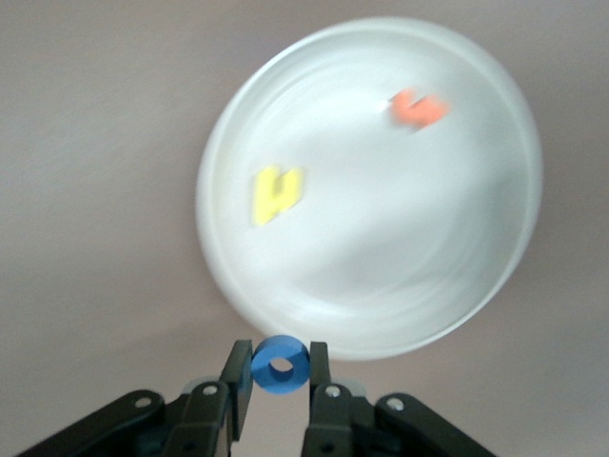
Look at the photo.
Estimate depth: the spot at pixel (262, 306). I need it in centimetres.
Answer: 23.6 cm
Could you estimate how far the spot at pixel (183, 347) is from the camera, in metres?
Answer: 0.260 m
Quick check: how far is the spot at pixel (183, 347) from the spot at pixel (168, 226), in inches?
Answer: 3.5 in
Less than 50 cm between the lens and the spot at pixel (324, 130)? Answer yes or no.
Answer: yes
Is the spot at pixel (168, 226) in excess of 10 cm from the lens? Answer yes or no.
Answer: yes
